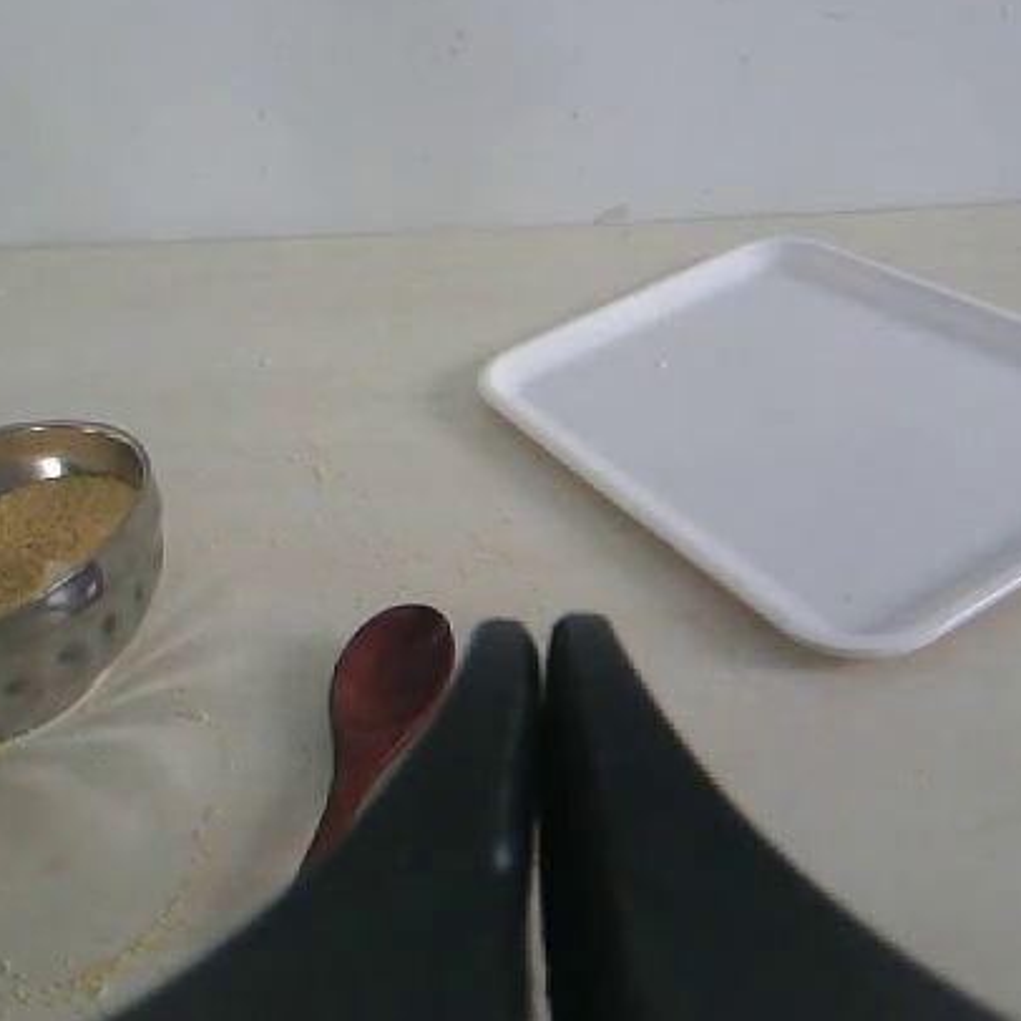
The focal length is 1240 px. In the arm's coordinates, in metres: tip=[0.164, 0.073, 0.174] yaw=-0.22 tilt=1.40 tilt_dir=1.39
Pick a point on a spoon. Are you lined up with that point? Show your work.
Spoon: at (393, 667)
Going straight down, the gripper lands: below the image
Offset right in the image ≈ -0.084 m
Offset up in the image ≈ 0.212 m
Image right, in the arm's axes = (cos(yaw), sin(yaw)) = (cos(-0.22), sin(-0.22)) = (0.976, -0.218)
Image up, in the arm's axes = (-sin(yaw), cos(yaw)) = (0.218, 0.976)
Move = offset right * image right + offset up * image up = -0.084 * (0.976, -0.218) + 0.212 * (0.218, 0.976) = (-0.036, 0.225) m
Goal = tip + move = (0.164, 0.073) + (-0.036, 0.225) = (0.128, 0.298) m
Length of the move = sqrt((-0.036)^2 + 0.225^2) = 0.228 m
Lined up (within 0.02 m)? 0.228 >= 0.02, so no
